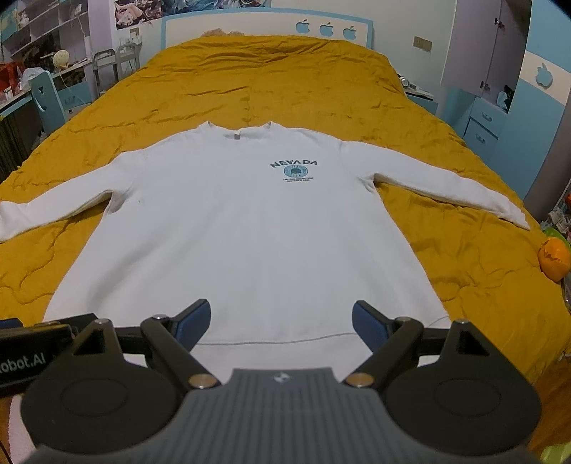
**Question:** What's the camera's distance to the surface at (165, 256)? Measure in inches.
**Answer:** 14.5 inches

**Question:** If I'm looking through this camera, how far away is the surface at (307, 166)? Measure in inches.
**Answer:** 22.8 inches

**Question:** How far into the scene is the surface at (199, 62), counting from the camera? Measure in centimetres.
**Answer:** 129.6 centimetres

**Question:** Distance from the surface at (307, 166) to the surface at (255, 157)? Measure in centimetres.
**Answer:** 12.1 centimetres

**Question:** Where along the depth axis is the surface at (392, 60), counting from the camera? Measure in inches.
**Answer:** 63.3 inches

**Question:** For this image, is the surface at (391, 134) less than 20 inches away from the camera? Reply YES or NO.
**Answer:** NO

